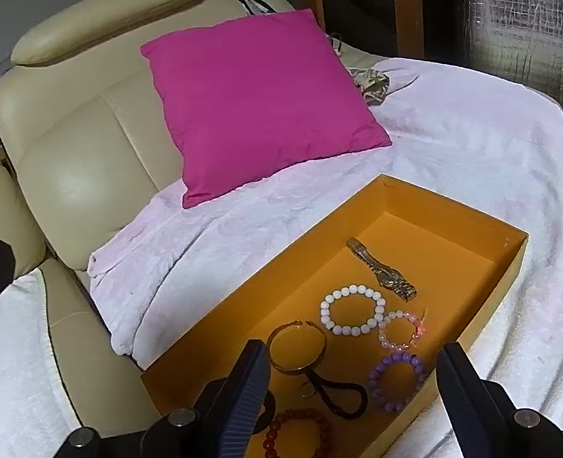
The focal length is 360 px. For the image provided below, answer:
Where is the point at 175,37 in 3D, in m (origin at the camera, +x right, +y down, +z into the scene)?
(-0.228, -0.380, 0.633)

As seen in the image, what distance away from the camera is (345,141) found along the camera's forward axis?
0.63m

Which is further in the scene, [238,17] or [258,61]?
[238,17]

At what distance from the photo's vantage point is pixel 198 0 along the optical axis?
0.82 m

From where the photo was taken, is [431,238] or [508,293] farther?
[431,238]

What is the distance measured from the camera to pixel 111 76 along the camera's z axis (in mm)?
691

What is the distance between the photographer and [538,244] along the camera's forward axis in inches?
14.16

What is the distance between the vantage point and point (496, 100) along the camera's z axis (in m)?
0.62

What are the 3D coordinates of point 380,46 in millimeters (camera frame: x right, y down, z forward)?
(279, -568, 983)

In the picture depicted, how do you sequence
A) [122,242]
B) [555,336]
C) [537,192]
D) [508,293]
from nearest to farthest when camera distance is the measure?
1. [555,336]
2. [508,293]
3. [537,192]
4. [122,242]

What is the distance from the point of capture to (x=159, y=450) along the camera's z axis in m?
0.07

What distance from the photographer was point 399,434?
0.24 meters

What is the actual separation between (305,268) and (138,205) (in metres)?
0.39

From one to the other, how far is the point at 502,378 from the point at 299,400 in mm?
188

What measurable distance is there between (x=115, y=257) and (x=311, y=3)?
98.9 cm

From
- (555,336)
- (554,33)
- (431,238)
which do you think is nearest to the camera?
(555,336)

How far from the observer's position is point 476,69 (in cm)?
96.9

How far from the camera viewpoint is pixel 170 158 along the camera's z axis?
664mm

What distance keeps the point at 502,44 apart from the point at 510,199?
0.76 m

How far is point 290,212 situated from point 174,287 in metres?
0.20

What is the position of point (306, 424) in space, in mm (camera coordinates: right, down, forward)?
(17, 171, 284)

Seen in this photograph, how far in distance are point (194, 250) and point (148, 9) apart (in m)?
0.63
